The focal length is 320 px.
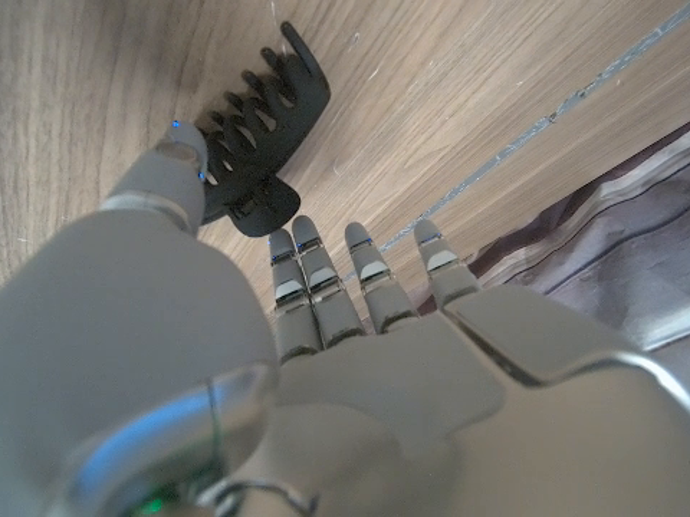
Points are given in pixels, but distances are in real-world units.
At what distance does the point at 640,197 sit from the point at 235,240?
532 mm

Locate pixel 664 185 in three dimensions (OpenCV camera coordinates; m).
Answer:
(0.421, -0.088, 0.450)

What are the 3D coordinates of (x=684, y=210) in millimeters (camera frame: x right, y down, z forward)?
(430, -56, 432)

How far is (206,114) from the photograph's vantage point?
0.524ft

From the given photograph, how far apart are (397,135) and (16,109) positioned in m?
0.201

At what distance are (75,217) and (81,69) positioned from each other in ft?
0.307

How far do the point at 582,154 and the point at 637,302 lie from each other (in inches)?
7.61

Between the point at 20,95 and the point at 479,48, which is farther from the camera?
the point at 479,48

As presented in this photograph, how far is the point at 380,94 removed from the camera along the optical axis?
192mm

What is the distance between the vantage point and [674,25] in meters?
0.241

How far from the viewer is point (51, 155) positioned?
0.482 ft

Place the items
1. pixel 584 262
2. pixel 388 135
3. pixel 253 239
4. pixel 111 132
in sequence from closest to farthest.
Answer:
pixel 111 132, pixel 388 135, pixel 253 239, pixel 584 262

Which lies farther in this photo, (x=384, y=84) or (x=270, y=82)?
(x=384, y=84)

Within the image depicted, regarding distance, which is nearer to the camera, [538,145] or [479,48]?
[479,48]

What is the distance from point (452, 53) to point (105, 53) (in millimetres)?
169

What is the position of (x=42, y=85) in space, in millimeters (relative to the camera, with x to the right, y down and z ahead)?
(-119, -63, 122)

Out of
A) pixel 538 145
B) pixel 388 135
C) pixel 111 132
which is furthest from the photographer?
pixel 538 145

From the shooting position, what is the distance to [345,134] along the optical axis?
0.687 feet

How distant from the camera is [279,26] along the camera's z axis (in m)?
0.139

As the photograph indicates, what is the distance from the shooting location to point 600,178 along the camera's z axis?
19.02 inches

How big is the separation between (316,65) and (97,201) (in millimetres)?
143

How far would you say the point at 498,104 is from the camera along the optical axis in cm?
24.3

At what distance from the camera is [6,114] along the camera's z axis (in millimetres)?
126
